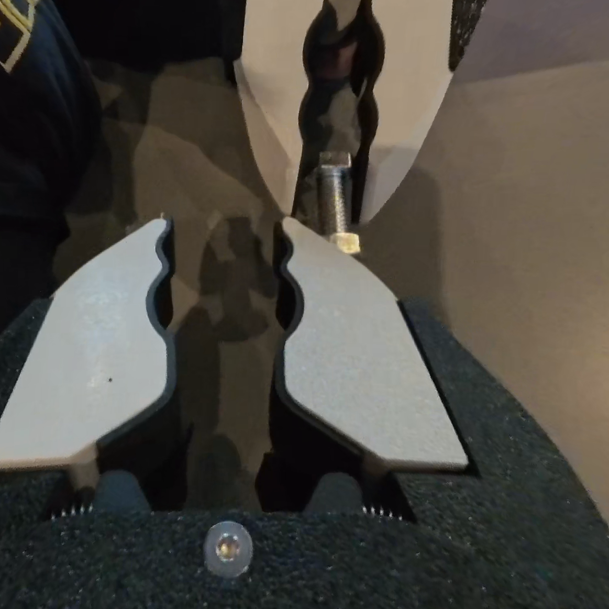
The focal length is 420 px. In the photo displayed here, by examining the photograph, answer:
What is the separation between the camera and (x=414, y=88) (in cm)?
14.0

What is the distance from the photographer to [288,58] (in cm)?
13.4

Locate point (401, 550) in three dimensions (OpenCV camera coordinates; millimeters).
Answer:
(10, 27, 54)

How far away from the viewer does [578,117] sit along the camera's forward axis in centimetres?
22.4

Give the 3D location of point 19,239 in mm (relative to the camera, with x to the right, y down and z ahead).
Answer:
(-101, -23, 132)

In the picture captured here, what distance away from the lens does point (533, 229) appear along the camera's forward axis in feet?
0.655

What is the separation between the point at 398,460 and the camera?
0.221 feet

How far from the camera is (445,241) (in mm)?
197

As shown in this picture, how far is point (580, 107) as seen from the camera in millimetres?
226

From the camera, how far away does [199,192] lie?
8.15 inches

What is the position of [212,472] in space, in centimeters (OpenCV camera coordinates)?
(-3.6, 6.1, 15.9)

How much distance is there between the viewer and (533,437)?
7.4 cm
